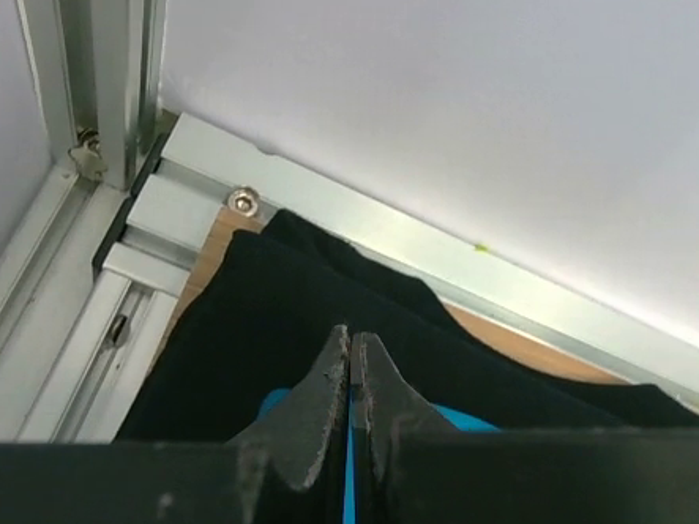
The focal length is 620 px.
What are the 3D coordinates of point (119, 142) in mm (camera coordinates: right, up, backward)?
(-83, 43, -227)

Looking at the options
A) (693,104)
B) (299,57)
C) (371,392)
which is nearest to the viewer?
(371,392)

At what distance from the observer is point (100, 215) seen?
0.775ft

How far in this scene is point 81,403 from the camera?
19.6cm

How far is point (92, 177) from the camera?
24.1 centimetres

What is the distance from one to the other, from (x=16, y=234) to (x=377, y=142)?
131mm

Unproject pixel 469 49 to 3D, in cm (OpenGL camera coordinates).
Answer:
(3.5, 6.1, -17.9)

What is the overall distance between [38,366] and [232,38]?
12.5cm

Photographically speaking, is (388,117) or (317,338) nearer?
(317,338)

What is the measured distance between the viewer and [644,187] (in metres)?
0.204

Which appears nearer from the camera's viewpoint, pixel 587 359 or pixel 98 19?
pixel 98 19

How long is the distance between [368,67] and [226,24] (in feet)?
0.156

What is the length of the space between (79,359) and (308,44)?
124mm

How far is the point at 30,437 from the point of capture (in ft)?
0.612

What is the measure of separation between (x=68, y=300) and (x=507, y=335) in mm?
159

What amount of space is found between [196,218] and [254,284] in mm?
67

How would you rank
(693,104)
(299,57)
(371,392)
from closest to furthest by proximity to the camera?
(371,392) → (693,104) → (299,57)

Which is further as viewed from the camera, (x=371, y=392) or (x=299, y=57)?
(x=299, y=57)

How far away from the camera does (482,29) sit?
17.0cm

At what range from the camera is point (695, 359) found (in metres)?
0.276

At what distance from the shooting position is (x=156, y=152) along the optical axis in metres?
0.235

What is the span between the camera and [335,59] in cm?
19.9

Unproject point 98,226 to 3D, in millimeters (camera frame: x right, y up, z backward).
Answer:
(-93, 13, -234)
